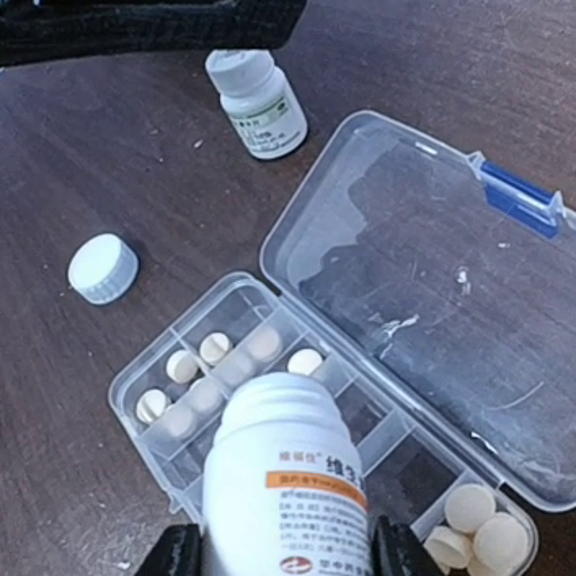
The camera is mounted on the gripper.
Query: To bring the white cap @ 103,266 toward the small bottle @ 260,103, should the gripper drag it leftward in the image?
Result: No.
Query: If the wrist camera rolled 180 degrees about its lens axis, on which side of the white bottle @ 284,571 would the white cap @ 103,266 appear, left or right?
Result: Right.
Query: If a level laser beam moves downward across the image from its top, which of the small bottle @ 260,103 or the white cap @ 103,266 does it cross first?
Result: The small bottle.
